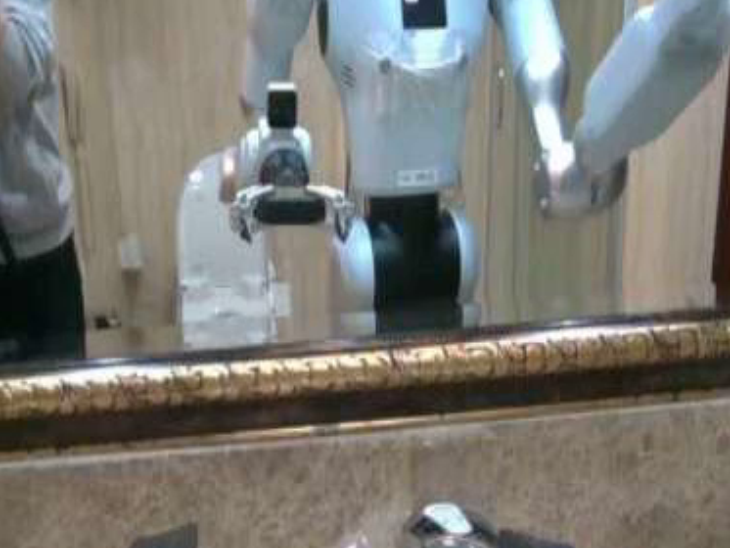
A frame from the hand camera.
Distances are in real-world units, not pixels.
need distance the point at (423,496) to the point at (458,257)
428 millimetres
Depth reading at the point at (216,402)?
319 millimetres
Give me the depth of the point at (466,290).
720 millimetres
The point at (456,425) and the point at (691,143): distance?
1536 millimetres
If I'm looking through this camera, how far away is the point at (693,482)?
338 millimetres
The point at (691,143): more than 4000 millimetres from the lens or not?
no
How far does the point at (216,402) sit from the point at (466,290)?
444 millimetres
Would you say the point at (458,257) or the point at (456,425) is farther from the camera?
the point at (458,257)
